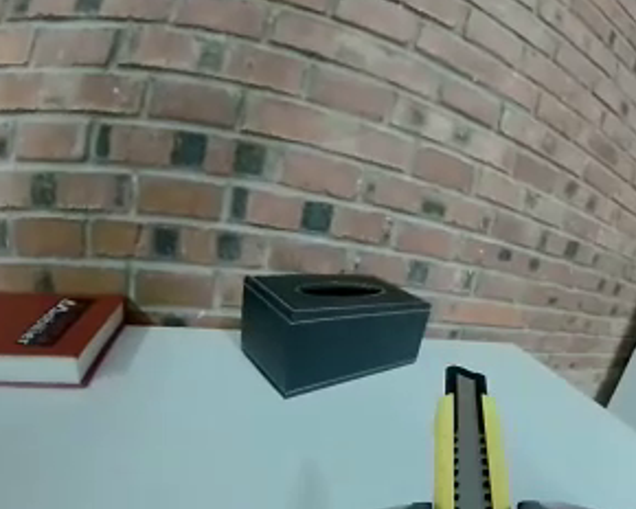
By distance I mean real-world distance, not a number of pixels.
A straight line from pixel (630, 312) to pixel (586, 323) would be 235 millimetres long.
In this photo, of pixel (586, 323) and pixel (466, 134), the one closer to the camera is pixel (466, 134).
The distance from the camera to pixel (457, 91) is 479 millimetres.
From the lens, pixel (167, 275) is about 478 millimetres away.
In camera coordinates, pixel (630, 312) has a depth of 679 millimetres.
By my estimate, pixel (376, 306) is 378 millimetres from the camera.
